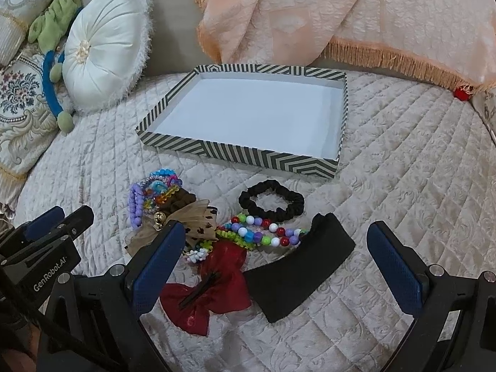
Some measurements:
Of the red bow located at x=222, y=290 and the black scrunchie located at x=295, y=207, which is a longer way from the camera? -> The black scrunchie.
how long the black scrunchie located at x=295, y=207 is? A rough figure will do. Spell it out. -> Seventy-two millimetres.
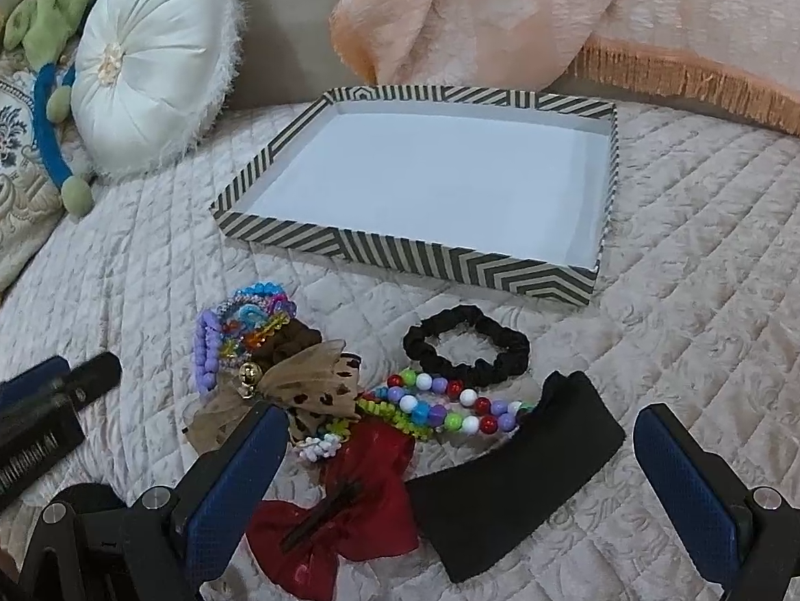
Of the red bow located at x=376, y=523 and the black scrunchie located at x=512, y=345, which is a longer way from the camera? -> The black scrunchie.
